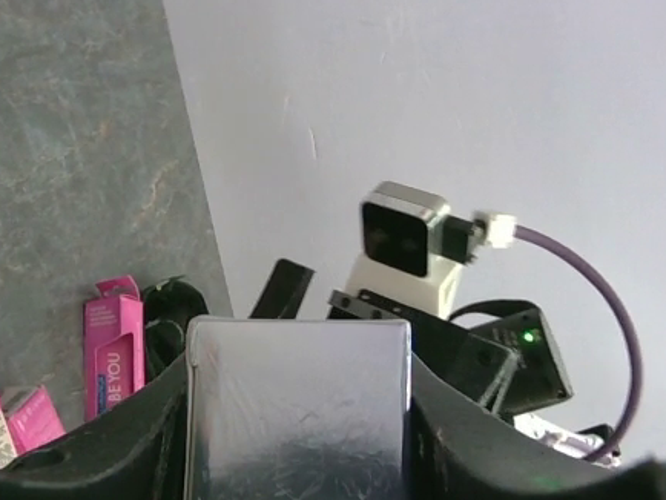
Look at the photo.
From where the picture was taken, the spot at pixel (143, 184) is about 67.4 cm away.
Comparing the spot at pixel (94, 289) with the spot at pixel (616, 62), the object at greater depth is the spot at pixel (616, 62).
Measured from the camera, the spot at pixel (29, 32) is 50.8 cm away.
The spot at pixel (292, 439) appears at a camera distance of 9.4 cm.
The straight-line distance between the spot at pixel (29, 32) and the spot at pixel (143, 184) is 20.7 cm.
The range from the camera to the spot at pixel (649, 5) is 81.7 cm.
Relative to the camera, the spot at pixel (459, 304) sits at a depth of 89.7 cm.
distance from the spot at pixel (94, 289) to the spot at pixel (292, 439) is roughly 48.7 cm
